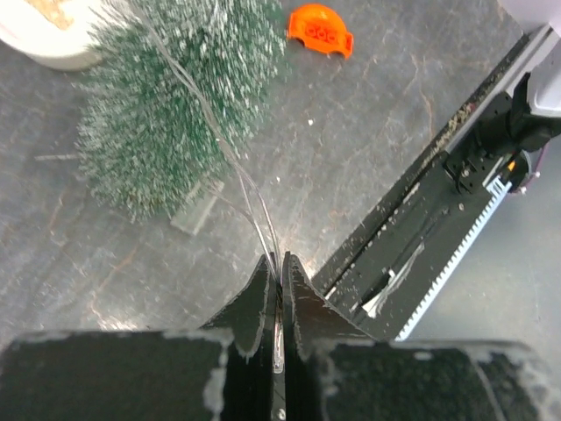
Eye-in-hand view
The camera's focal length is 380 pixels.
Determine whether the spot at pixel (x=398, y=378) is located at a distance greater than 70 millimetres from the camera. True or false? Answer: false
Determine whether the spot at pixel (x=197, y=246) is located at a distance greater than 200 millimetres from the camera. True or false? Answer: true
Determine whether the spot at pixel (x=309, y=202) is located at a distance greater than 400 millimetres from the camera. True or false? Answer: true
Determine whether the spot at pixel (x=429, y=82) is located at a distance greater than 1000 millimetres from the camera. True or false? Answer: false
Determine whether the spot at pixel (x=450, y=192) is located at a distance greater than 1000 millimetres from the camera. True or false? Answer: false
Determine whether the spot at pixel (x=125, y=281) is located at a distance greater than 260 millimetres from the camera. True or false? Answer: true
